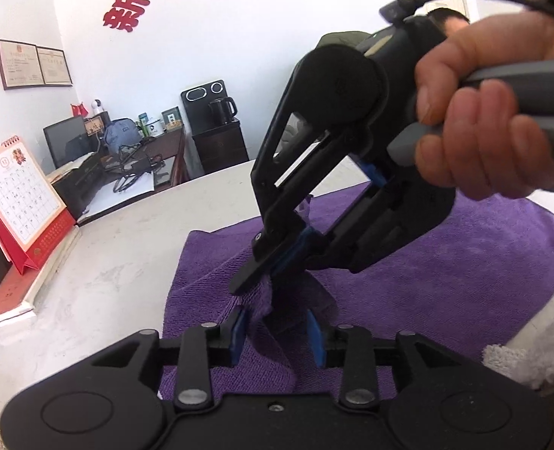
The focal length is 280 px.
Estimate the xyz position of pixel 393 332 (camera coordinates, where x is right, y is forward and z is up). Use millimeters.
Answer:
(91, 195, -82)

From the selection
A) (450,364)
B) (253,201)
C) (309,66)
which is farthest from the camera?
(253,201)

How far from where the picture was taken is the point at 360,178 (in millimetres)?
437

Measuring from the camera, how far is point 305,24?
1.67 meters

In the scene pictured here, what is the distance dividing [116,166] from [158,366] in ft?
4.12

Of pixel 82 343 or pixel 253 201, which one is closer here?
pixel 82 343

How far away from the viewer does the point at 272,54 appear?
1731 millimetres

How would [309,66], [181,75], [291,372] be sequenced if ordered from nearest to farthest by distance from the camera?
[309,66]
[291,372]
[181,75]

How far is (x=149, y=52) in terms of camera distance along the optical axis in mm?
1524

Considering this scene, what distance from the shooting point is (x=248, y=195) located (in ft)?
1.54

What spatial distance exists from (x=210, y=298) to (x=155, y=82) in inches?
74.50

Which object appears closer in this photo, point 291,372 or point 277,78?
point 291,372

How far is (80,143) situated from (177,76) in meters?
0.79

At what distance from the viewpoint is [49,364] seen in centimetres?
22.8

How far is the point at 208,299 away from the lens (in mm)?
264

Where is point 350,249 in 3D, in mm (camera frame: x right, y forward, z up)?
(44, 164, -14)

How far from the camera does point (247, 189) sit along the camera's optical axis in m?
0.49

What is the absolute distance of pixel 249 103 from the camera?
1.86 metres

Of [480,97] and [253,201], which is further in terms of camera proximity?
[253,201]

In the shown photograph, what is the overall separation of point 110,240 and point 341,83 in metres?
0.49

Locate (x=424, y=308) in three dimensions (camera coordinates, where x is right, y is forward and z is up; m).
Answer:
(0.123, 0.205, -0.067)

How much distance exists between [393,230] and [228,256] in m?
0.22

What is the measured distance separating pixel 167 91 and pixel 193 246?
1.76 metres
